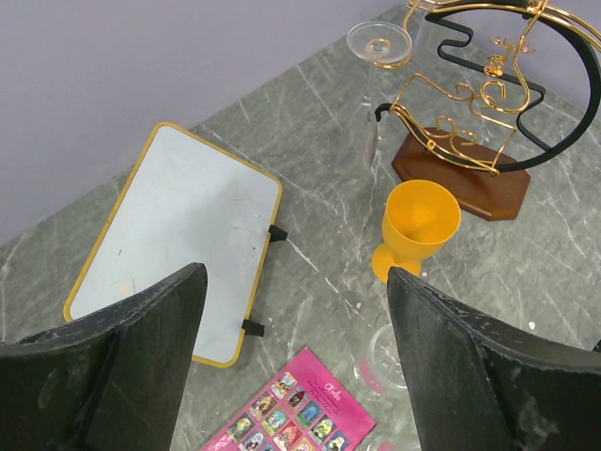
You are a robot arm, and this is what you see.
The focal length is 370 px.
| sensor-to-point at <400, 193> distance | 43.8 centimetres |
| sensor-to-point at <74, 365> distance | 6.4 centimetres |
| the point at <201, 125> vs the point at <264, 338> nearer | The point at <264, 338> |
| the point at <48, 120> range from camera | 51.2 centimetres |
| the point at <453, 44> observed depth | 45.8 centimetres |
